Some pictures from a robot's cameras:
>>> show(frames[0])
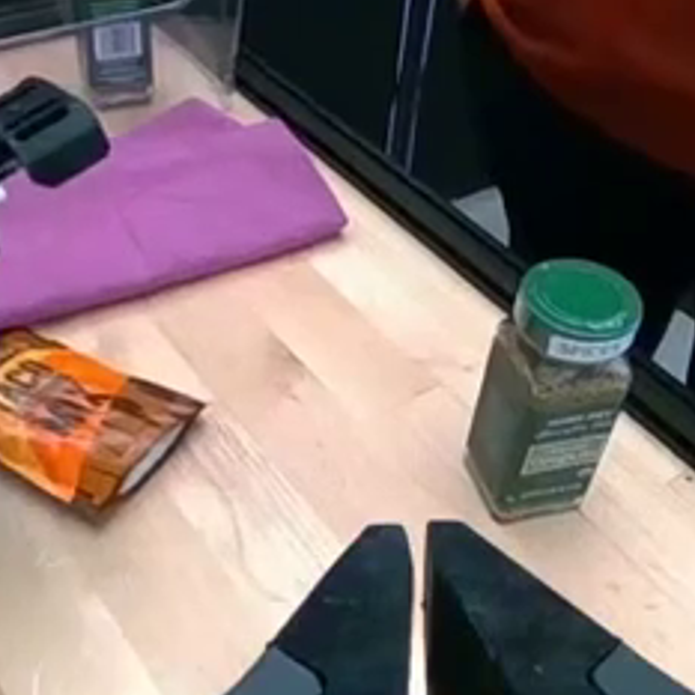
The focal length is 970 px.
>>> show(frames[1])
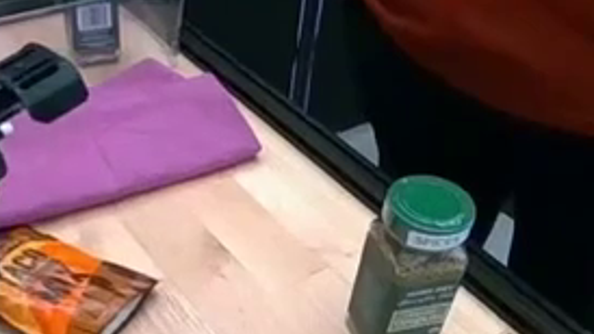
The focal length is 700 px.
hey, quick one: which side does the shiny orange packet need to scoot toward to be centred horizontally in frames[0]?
Right.
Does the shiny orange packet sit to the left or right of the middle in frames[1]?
Left.
